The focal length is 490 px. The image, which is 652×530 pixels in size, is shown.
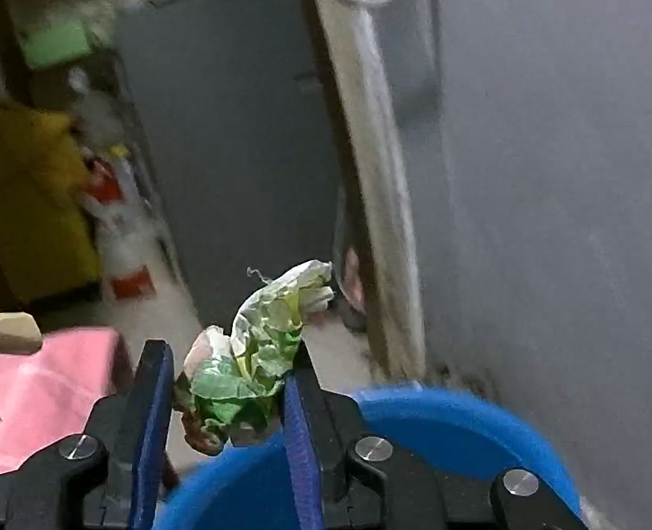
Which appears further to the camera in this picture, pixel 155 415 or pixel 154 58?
pixel 154 58

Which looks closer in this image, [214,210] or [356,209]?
[356,209]

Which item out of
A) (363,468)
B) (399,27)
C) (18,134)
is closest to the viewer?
(363,468)

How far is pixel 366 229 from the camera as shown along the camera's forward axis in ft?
2.913

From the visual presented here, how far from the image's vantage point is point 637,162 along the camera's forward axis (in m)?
0.440

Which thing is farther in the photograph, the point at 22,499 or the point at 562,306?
the point at 562,306

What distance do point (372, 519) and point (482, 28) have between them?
66.6 cm

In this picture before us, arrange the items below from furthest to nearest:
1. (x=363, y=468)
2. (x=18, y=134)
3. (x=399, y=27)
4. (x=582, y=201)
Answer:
1. (x=18, y=134)
2. (x=399, y=27)
3. (x=582, y=201)
4. (x=363, y=468)

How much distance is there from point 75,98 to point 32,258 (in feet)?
1.942

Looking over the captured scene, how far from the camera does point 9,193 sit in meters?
1.364

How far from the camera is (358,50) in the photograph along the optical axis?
717 millimetres

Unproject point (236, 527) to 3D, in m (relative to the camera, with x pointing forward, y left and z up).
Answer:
(0.341, 0.059, -0.205)

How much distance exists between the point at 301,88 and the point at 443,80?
0.442m

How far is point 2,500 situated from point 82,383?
309 millimetres

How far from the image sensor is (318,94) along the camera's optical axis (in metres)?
1.101

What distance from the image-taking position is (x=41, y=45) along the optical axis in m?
1.421

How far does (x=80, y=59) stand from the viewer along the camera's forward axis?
4.884 feet

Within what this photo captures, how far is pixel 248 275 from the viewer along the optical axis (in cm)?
116.9

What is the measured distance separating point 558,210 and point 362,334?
685 millimetres

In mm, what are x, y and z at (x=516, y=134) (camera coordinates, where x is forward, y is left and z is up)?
(620, -266, 169)

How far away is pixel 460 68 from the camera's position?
680 millimetres

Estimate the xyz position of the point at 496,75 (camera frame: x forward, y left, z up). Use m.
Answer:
(0.612, -0.244, 0.248)

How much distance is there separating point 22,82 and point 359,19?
1.455 meters
